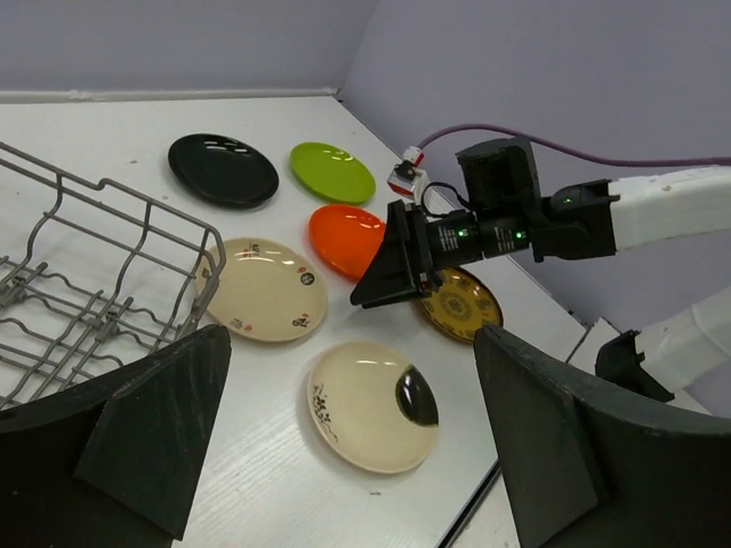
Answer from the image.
Input: Which direction, right or left, would a robot push the lime green plate at pixel (328, 170) to get it to the dish rack at pixel (74, 322)?
Output: Left
Input: Taking the orange plate at pixel (346, 234) as the fixed target, in which direction, right or left, must the black plate at pixel (226, 171) travel within the frame?
Output: Right
Input: Depth relative to the camera, the lime green plate at pixel (328, 170) vs the dish rack at pixel (74, 322): closer or farther?
Output: Farther
Input: depth check: moving the orange plate at pixel (346, 234) to the dish rack at pixel (74, 322), does it go closer to the camera or farther from it?
Output: Closer
Input: Does the cream plate at pixel (371, 402) come in wider than 19 cm? Write 1 for yes and 0 for no.
Output: 0
Input: Tell me: is the dish rack at pixel (74, 322) closer to or farther from the camera than the black plate at pixel (226, 171)?
Output: Closer
Input: Pretend the robot grabs the black plate at pixel (226, 171) and brings it to the cream plate at pixel (371, 402). Does the gripper carry it left or right in the frame?
Output: Right
